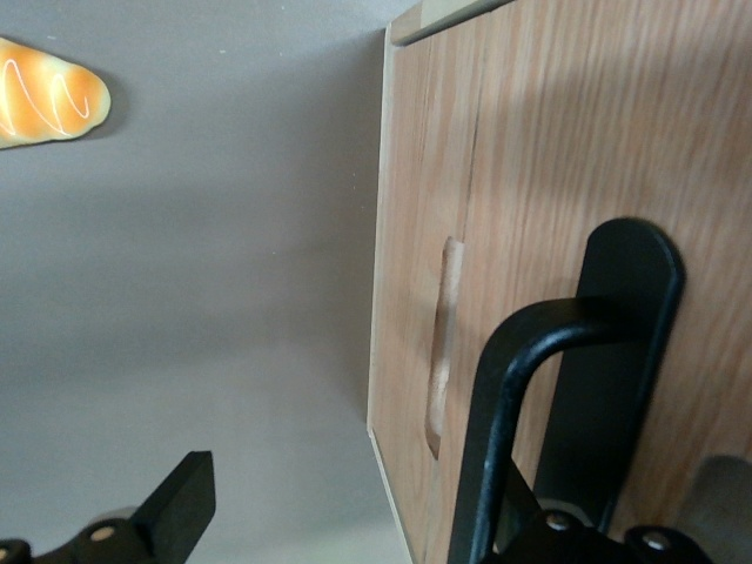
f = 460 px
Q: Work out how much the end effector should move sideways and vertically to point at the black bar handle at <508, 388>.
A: Go 41 mm to the right and 39 mm up.
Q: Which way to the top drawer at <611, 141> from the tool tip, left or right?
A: The top drawer at <611, 141>? right.
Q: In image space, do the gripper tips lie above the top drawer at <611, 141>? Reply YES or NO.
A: NO.
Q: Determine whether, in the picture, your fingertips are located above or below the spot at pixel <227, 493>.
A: The fingertips appear above the spot at pixel <227, 493> in the picture.
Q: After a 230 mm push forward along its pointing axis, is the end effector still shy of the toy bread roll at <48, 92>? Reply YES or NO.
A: NO.
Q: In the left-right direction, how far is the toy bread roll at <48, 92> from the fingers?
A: 175 mm to the left, approximately.
